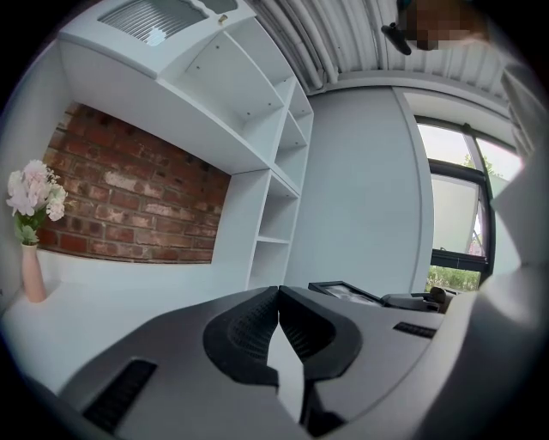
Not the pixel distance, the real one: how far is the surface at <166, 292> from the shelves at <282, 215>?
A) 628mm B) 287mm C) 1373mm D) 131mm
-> A
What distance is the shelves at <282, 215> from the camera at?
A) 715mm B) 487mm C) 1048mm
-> A
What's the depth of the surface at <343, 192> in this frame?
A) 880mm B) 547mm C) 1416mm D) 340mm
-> A
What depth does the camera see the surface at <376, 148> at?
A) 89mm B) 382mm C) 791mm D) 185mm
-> C
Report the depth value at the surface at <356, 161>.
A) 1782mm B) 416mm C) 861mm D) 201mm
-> C
